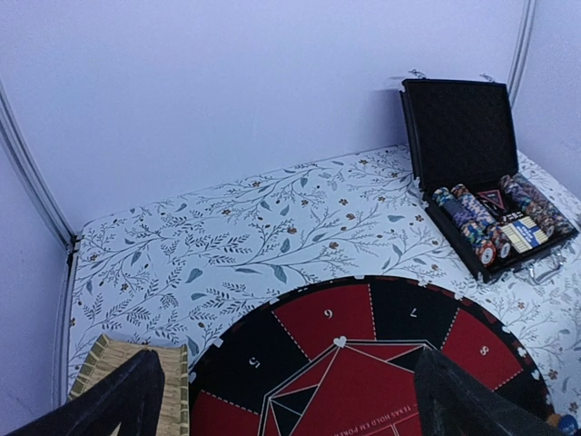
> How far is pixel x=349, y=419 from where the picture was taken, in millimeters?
286 millimeters
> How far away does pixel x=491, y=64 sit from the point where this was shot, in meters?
0.64 meters
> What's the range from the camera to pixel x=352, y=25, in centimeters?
49 centimeters
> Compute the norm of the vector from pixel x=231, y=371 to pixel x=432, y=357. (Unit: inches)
12 inches
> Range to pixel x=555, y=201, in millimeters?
541 millimeters
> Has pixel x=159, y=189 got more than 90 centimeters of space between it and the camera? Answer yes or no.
no
